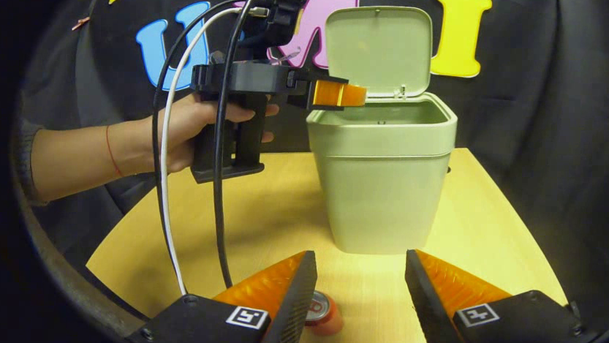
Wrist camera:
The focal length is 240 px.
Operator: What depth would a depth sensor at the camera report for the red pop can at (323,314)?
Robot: 216 millimeters.
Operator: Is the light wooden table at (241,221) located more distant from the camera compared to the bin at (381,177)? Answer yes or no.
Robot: Yes.
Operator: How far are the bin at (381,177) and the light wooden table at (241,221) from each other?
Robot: 388 millimeters.
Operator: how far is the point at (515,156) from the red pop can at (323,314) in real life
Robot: 839 millimeters.
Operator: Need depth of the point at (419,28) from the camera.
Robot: 298 millimeters.
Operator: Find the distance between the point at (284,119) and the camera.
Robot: 733 millimeters.
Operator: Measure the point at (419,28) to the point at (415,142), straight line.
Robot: 256 millimeters.
